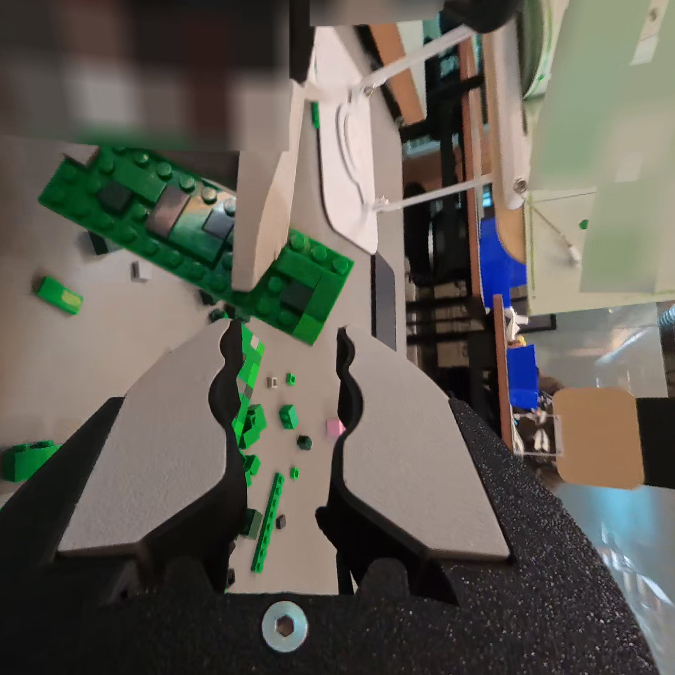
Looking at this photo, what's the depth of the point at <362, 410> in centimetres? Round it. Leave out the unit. 9
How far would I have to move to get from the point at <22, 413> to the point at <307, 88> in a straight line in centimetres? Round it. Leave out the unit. 34
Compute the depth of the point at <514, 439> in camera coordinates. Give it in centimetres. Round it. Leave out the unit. 157
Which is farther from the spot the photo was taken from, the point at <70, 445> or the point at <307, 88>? point at <307, 88>
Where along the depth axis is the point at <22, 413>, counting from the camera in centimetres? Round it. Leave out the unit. 12
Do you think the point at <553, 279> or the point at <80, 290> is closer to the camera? point at <80, 290>
